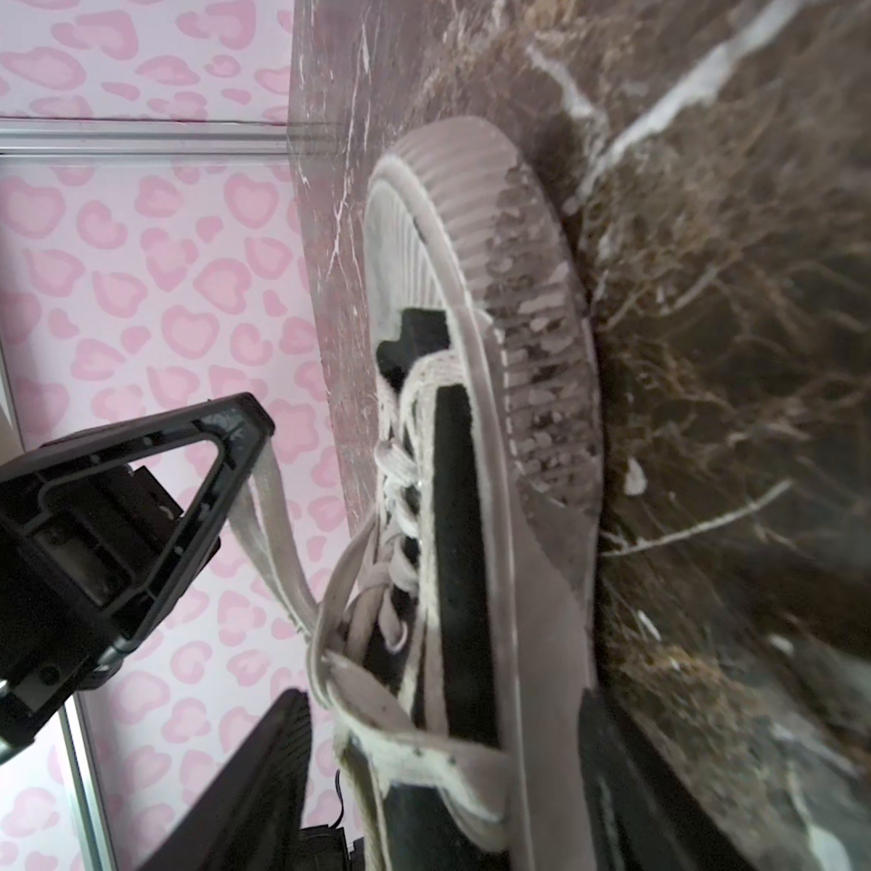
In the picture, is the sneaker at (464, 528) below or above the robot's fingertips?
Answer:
Above
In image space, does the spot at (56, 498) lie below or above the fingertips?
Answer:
Above
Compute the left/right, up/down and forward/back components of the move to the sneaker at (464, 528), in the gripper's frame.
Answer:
0.006 m right / 0.021 m up / 0.027 m forward
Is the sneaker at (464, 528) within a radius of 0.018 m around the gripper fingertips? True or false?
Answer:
False
